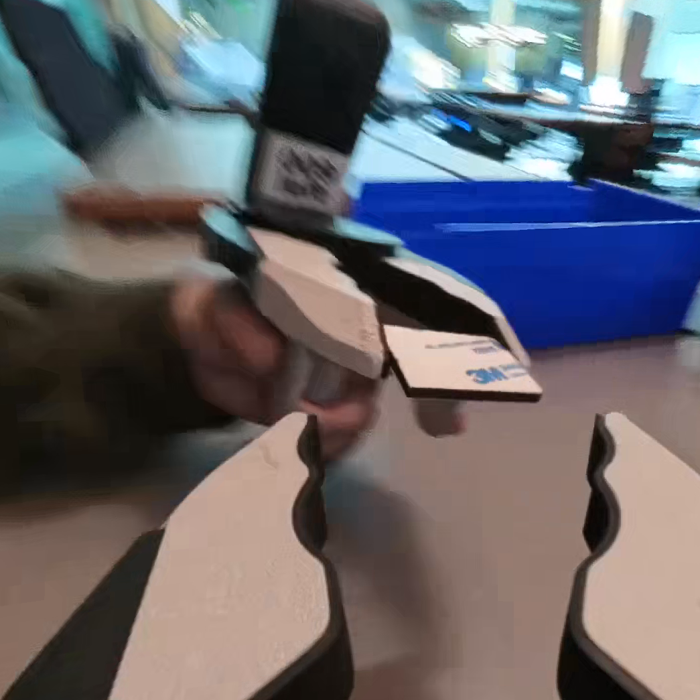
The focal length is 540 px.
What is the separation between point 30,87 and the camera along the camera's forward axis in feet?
19.17

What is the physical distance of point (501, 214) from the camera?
1.965 ft

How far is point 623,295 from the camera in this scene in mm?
433

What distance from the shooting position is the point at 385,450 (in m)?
0.32

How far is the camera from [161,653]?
6.9 cm

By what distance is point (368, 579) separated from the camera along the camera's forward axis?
0.23 m

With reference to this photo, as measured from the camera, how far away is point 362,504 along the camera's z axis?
27.4cm

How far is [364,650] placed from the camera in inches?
7.62

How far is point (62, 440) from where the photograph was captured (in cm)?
29.1
